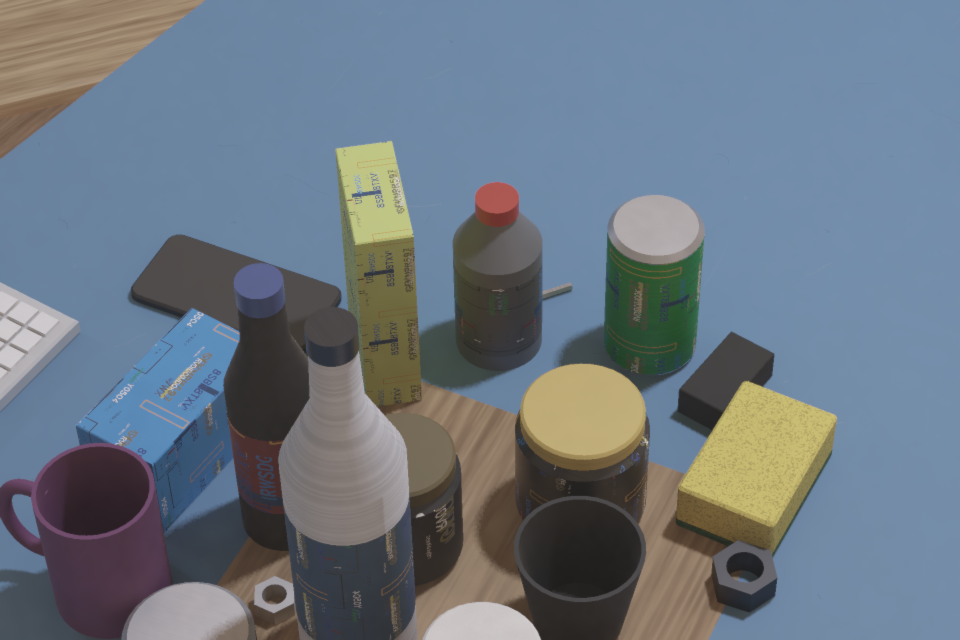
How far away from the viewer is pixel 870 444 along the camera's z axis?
1.677 meters

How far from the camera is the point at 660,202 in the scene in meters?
1.666

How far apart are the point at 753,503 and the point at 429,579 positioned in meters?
0.218

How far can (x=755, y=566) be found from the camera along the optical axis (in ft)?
5.239

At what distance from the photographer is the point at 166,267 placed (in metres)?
1.789

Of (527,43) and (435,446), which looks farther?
(527,43)

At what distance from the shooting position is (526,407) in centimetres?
157.6

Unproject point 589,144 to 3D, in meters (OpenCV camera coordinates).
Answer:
(0.085, -0.136, 1.883)

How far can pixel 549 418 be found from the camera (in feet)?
5.150

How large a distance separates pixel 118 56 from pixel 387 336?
42.20 inches

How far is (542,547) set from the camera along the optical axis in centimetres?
156.4

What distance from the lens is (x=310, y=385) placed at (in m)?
1.379

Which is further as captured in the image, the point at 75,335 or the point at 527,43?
the point at 527,43

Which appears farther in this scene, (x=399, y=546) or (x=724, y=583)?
(x=724, y=583)

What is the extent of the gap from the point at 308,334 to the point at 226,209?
51.1cm

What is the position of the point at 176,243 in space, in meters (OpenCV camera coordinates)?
(-0.226, -0.057, 1.806)

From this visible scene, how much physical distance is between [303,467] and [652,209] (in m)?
0.372
